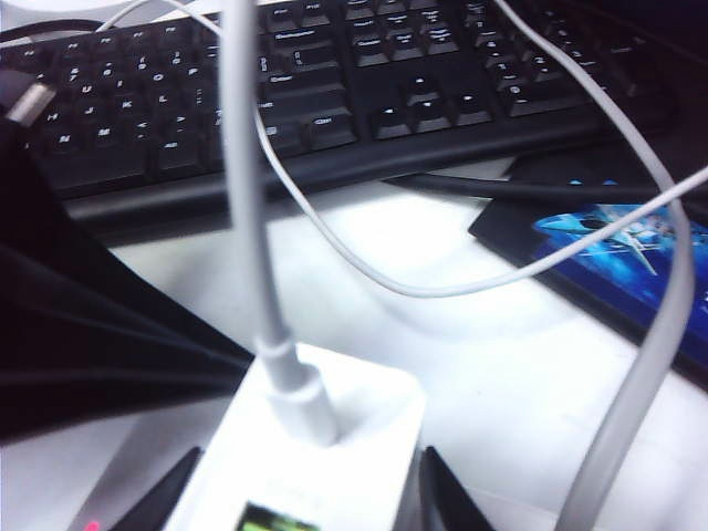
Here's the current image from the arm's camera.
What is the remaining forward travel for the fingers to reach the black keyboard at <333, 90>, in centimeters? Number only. 19.8
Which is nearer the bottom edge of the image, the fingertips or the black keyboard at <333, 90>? the fingertips
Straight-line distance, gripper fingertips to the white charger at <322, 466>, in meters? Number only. 0.015
